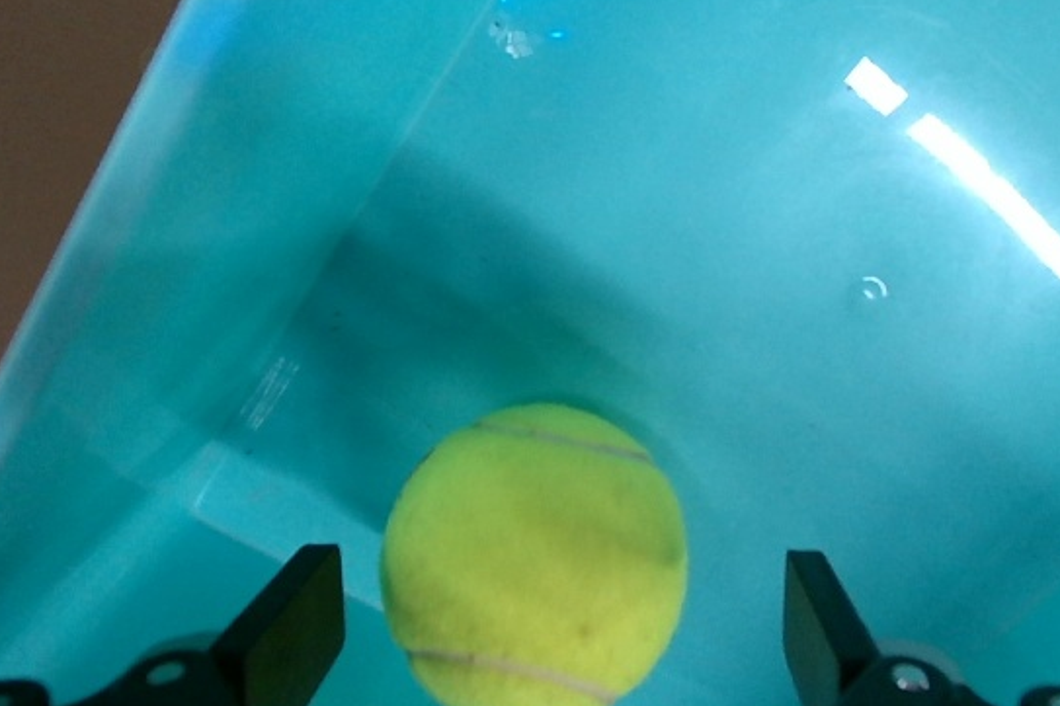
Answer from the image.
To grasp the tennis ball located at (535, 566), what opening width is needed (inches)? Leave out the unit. 2.7
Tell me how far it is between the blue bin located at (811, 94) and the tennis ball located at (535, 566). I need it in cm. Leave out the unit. 11.8
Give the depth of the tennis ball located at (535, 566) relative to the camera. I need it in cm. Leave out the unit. 15.7
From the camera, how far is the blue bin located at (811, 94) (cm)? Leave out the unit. 16.6
